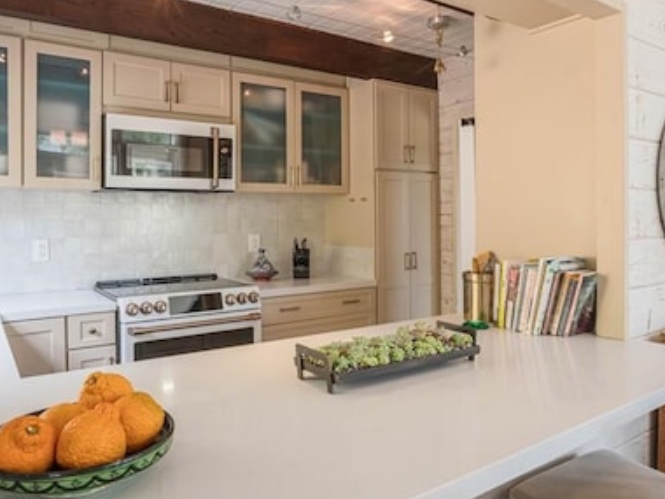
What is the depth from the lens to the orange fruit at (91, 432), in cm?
80.2
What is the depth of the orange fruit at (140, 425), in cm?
87.3
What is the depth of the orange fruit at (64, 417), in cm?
87.5
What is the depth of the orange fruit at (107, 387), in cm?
93.1
